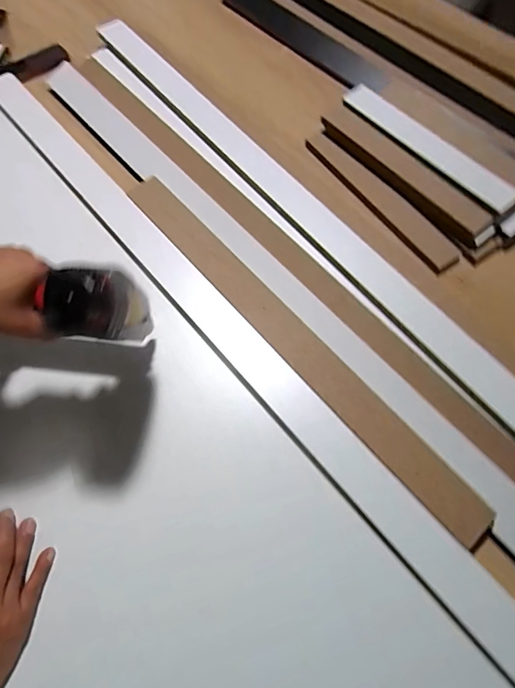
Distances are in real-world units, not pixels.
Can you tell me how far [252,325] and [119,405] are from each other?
0.595 feet

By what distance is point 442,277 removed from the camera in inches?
22.28

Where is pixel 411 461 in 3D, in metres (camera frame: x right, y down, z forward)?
(0.164, 0.125, 0.440)

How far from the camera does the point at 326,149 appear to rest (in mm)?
652

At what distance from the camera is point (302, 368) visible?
489 millimetres

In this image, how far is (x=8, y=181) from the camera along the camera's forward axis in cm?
74.6

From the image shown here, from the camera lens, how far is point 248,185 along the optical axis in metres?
0.618

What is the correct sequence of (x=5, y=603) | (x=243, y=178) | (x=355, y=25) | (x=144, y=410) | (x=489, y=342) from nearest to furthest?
1. (x=5, y=603)
2. (x=144, y=410)
3. (x=489, y=342)
4. (x=243, y=178)
5. (x=355, y=25)

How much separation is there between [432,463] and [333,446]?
0.345ft

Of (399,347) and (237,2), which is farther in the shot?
(237,2)

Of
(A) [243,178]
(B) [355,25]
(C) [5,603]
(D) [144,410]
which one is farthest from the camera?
(B) [355,25]

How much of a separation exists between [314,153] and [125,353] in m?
0.429

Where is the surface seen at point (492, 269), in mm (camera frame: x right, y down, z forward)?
(323, -103, 569)

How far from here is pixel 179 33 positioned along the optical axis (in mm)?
841

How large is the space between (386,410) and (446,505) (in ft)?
0.363

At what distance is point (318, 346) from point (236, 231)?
210 millimetres

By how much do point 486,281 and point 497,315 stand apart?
0.164 ft

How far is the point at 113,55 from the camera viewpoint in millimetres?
761

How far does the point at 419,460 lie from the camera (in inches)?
17.35

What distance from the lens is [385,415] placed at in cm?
45.2

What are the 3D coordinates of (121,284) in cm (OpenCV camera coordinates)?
(-11.7, -5.1, 35.6)

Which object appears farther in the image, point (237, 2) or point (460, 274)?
point (237, 2)

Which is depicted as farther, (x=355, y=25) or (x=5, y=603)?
(x=355, y=25)
